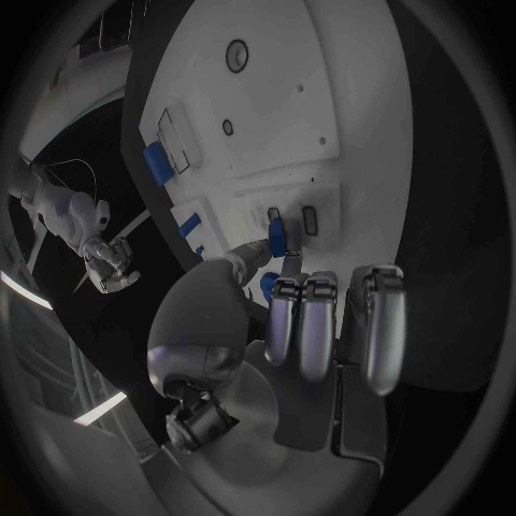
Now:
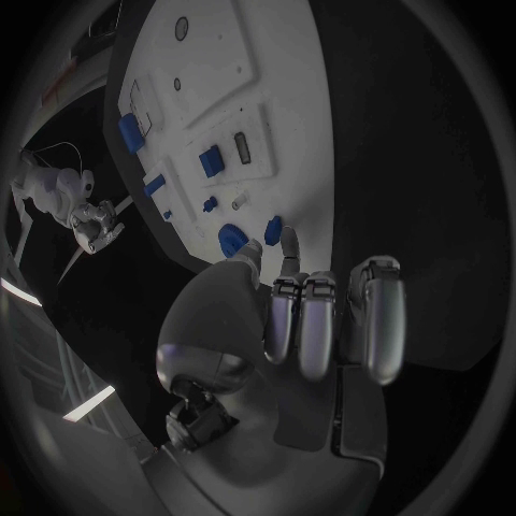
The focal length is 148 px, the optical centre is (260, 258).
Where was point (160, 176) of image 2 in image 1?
[195, 215]
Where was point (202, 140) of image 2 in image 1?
[258, 198]
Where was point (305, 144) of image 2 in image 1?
[376, 231]
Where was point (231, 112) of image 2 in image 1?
[299, 177]
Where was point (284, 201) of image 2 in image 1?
[342, 270]
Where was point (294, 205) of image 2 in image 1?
[351, 275]
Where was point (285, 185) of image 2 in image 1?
[346, 258]
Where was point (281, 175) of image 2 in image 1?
[344, 250]
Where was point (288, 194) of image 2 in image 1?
[348, 265]
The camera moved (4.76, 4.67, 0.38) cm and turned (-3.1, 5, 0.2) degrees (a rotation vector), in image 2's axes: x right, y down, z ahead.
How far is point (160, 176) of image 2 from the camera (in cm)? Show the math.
Same point in image 1: (195, 215)
Lens distortion: too large to triangulate
Estimated depth ≈ 20.4 cm
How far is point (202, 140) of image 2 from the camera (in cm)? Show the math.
Same point in image 1: (258, 198)
Lens distortion: too large to triangulate
Estimated depth ≈ 13.1 cm
